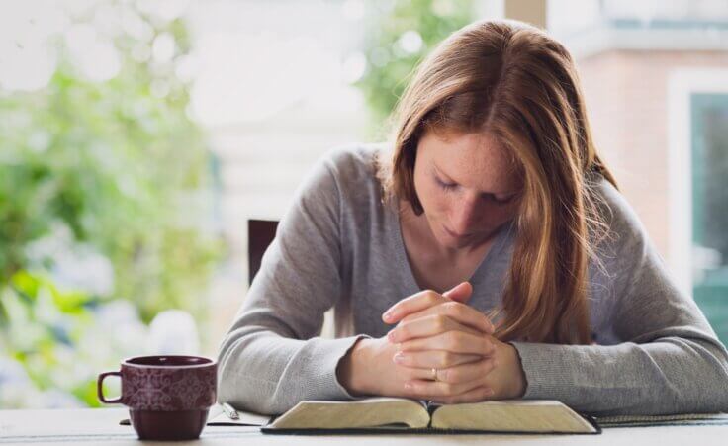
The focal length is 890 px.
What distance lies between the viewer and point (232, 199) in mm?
4504

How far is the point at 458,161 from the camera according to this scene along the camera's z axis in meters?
1.30

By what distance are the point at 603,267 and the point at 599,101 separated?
3208mm

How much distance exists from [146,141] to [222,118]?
380 millimetres

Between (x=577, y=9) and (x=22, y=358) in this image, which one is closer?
(x=22, y=358)

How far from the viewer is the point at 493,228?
1.47 meters

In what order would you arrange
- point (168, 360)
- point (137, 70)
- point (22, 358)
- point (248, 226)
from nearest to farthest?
point (168, 360), point (248, 226), point (22, 358), point (137, 70)

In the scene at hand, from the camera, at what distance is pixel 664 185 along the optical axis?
437cm

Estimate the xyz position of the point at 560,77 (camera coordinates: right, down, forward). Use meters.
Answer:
(0.31, -0.23, 1.38)

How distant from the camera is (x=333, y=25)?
436 cm

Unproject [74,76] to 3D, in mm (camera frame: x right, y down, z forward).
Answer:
(-1307, -661, 4023)

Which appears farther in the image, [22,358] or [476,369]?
[22,358]

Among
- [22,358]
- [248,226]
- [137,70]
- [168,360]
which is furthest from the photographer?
[137,70]

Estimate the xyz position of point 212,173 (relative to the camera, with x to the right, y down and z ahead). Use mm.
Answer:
(-762, -248, 4473)

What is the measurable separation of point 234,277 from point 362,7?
1.50m

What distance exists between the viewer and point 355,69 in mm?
4453

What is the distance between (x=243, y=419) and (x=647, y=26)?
368 centimetres

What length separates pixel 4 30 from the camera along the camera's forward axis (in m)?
3.06

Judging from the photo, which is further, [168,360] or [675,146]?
[675,146]

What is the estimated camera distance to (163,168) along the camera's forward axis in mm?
4316

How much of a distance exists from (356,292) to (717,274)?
3.06m

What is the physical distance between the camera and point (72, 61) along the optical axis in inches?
158

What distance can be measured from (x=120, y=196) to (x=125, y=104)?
449 millimetres
